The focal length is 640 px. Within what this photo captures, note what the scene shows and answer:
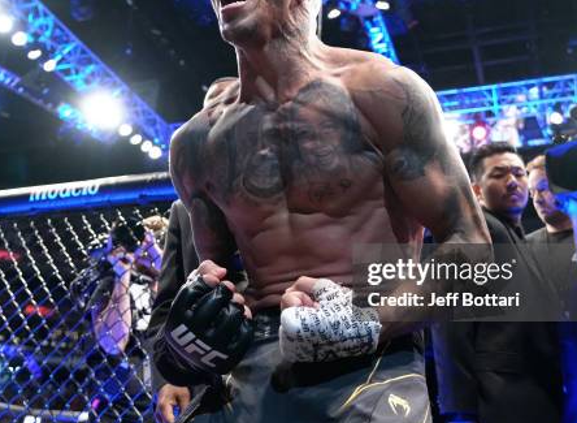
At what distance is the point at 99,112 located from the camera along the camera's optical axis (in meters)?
9.67

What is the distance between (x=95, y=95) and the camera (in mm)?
9543

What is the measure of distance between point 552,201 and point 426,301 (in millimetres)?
1974

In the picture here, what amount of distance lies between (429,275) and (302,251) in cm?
26

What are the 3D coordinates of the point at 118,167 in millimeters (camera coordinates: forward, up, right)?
(11728, 814, -3122)

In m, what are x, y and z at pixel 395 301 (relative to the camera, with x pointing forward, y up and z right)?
(1.20, -0.17, 0.20)

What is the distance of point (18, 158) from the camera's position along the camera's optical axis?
11.8 metres

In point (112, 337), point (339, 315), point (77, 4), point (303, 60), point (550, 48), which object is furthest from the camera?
point (550, 48)

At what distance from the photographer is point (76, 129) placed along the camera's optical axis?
10614mm

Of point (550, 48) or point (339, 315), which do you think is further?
point (550, 48)

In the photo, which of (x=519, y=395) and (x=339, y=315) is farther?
(x=519, y=395)

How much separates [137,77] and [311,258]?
9.66 m

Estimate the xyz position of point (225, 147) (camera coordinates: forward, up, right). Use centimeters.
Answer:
(147, 15, -15)

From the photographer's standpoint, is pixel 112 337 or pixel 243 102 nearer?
pixel 243 102

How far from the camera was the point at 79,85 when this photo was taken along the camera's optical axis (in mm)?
9379

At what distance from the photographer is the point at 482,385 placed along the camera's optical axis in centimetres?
232

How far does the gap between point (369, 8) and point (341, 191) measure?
7.05 m

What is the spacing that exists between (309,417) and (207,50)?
9.86 metres

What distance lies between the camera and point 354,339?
111 centimetres

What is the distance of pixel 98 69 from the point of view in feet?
30.3

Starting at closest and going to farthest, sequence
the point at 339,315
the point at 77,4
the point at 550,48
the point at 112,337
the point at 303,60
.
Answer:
1. the point at 339,315
2. the point at 303,60
3. the point at 112,337
4. the point at 77,4
5. the point at 550,48

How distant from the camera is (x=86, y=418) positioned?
2.23m

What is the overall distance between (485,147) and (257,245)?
1.99 meters
